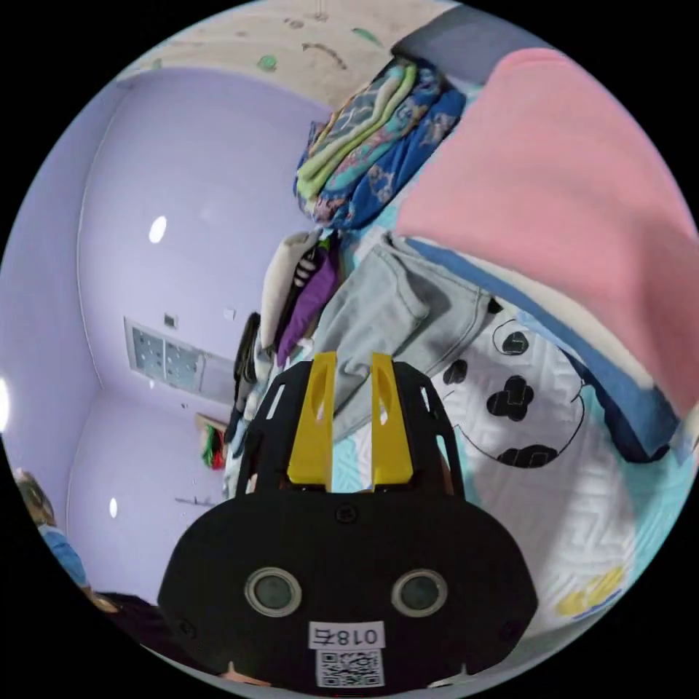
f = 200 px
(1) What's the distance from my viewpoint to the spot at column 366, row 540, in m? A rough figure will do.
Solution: roughly 0.04 m
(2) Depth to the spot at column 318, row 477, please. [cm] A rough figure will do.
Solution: roughly 6 cm
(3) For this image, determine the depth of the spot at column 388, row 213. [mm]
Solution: roughly 386 mm
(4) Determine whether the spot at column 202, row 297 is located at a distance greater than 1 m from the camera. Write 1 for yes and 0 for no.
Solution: 1
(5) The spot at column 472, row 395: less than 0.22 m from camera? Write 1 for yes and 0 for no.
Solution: 1
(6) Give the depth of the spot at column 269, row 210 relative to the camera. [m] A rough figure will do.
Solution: roughly 1.03 m
